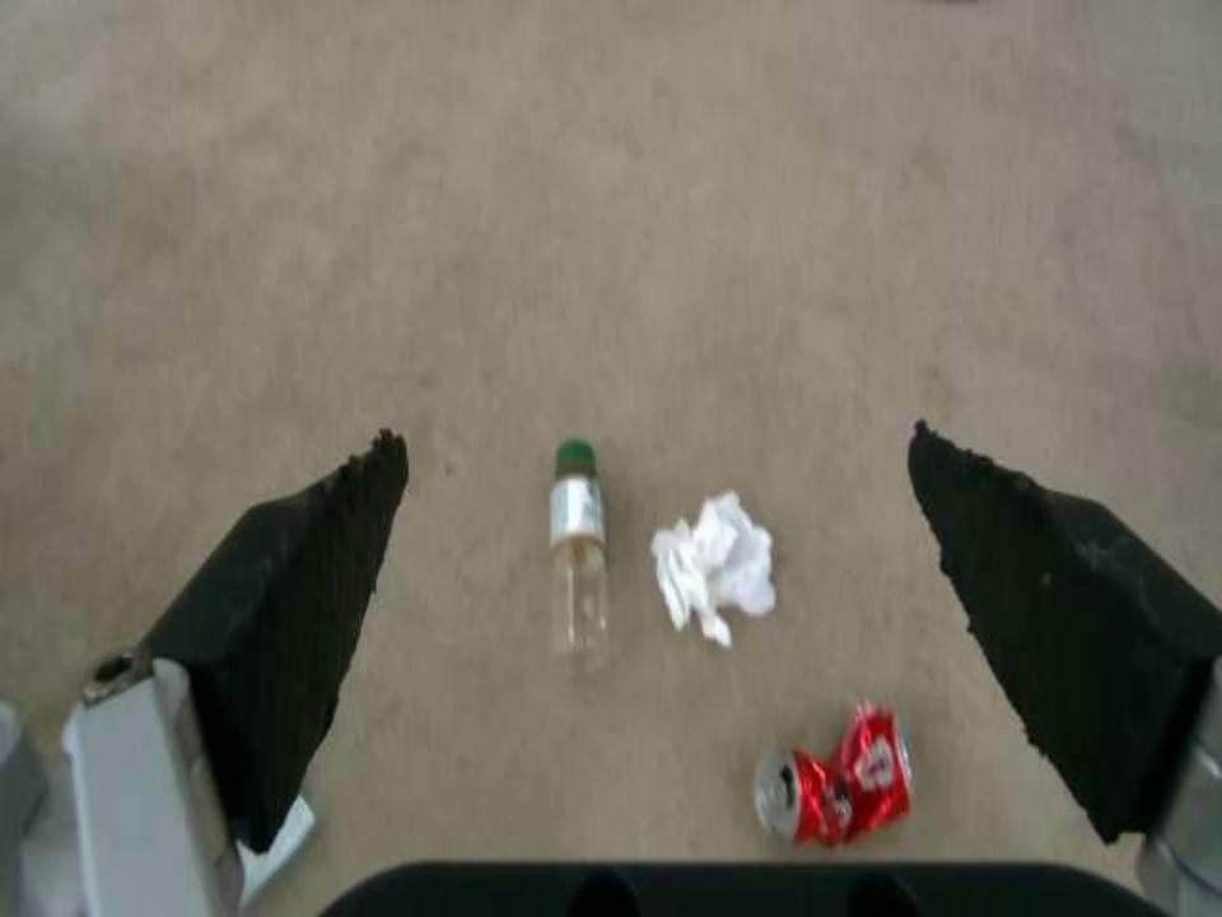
object width the bottle located at column 579, row 559 ... 5.0 centimetres
the bottle located at column 579, row 559 depth ... 56.2 centimetres
